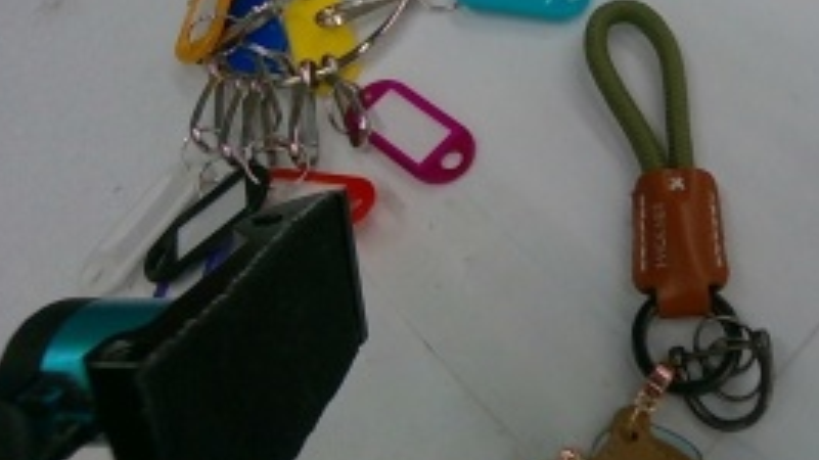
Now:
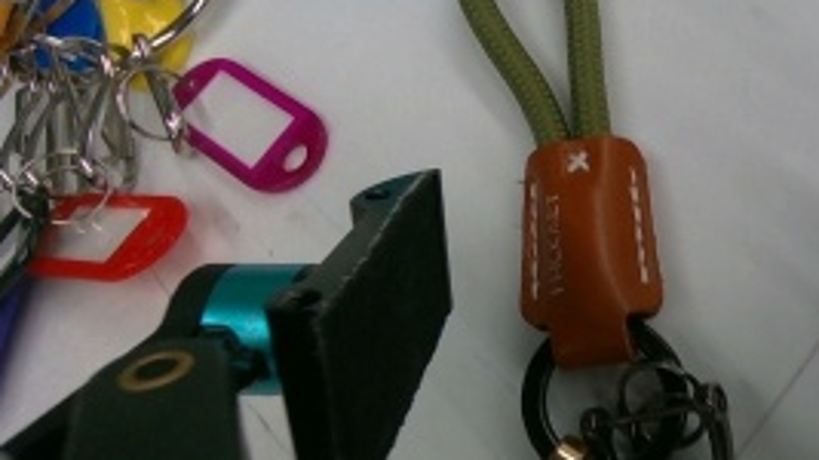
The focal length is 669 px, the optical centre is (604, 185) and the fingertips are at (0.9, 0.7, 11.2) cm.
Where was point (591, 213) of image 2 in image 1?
[685, 218]
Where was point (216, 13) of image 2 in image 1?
[383, 45]
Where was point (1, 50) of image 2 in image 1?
[213, 53]
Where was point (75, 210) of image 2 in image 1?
[273, 180]
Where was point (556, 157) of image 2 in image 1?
[660, 179]
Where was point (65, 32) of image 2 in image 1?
[263, 44]
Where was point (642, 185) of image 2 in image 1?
[717, 204]
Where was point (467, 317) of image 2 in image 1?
[583, 284]
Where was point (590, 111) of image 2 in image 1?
[682, 151]
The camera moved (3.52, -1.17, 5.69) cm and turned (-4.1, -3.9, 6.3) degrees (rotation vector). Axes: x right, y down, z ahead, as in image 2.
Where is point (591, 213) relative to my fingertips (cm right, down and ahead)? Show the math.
Same point in image 1: (685, 218)
Lens distortion: small
Corrected for the turn = (685, 218) rotated by (4.1, 3.9, -6.3) degrees = (732, 159)
Disparity in x = 732 - 591 = 141 px
Pixels from centre = 732 - 604 = 128 px
Depth = (focal length * move right - pixels from centre * move ahead) / disparity = (669 * 3.52 - 128 * 5.69) / 141 = (2354.88 - 728.32) / 141 = 1626.56 / 141 = 11.5 cm
Right of the camera = (x - centre x) * depth / focal length = (591 - 604) * 11.5 / 669 = -0.2 cm
Down from the camera = (y - centre y) * depth / focal length = (213 - 185) * 11.5 / 669 = 0.5 cm
From the fingertips = (right, down, depth) - fingertips = (-0.2, 0.5, 11.5) - (0.9, 0.7, 11.2) = (-1.1, -0.2, 0.3) cm
Between the fingers? yes
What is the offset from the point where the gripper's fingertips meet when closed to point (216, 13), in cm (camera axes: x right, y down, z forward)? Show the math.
Same point in image 1: (383, 45)
Lens distortion: small
Corrected for the turn = (383, 45) rotated by (4.1, 3.9, -6.3) degrees = (413, 20)
Disparity in x = 413 - 216 = 197 px
Pixels from centre = 413 - 604 = -191 px
Depth = (focal length * move right - pixels from centre * move ahead) / disparity = (669 * 3.52 - (-191) * 5.69) / 197 = (2354.88 - (-1086.79)) / 197 = 3441.67 / 197 = 17.5 cm
Right of the camera = (x - centre x) * depth / focal length = (216 - 604) * 17.5 / 669 = -10.1 cm
Down from the camera = (y - centre y) * depth / focal length = (13 - 185) * 17.5 / 669 = -4.5 cm
From the fingertips = (right, down, depth) - fingertips = (-10.1, -4.5, 17.5) - (0.9, 0.7, 11.2) = (-11.0, -5.2, 6.3) cm
Between the fingers? no
